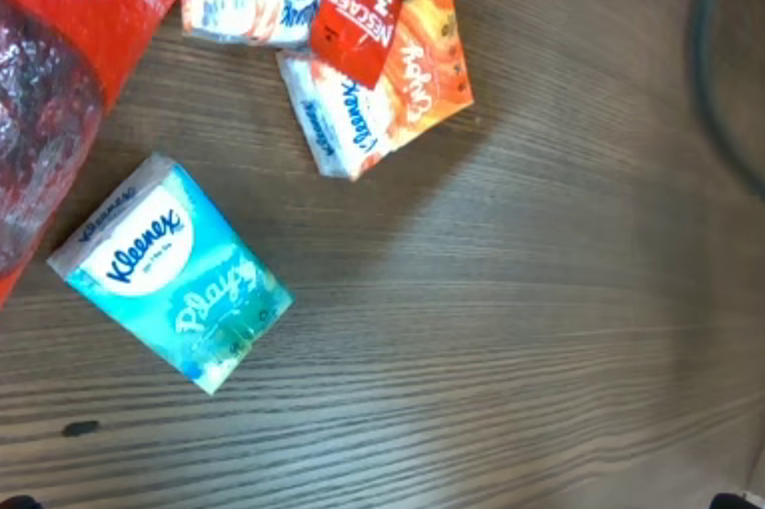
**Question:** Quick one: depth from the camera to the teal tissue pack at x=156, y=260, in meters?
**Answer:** The camera is 0.209 m from the teal tissue pack at x=156, y=260.

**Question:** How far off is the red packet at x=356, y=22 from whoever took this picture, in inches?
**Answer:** 8.9 in.

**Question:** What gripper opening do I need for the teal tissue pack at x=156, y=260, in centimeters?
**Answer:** Close to 4.8 cm.

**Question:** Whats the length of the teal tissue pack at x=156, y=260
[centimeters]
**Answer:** Roughly 7.2 cm at its longest.

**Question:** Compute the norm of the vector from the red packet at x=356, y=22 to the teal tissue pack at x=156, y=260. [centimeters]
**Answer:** 10.7 cm

